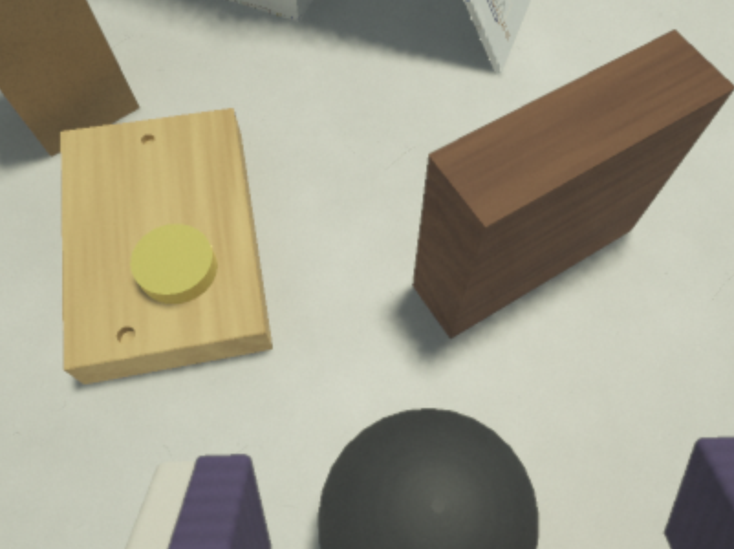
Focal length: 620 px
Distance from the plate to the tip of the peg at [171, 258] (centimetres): 0.9
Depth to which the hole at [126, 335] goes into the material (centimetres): 0.4
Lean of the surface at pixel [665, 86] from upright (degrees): 90
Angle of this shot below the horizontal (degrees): 63
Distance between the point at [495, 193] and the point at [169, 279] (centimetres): 12.3
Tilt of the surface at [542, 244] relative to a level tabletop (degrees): 90
